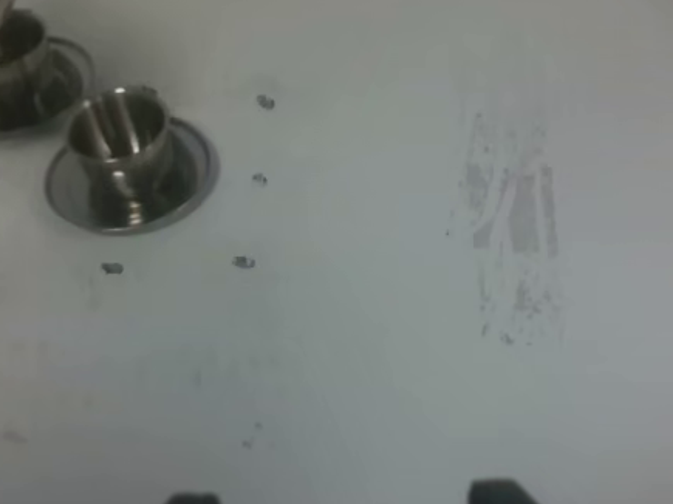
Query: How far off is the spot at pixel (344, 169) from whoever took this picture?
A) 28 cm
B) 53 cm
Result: B
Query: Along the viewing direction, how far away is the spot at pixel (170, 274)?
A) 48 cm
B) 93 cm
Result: A
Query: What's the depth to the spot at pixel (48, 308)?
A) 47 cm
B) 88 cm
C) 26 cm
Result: A
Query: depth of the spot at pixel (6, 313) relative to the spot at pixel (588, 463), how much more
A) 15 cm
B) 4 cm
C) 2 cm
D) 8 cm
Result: D
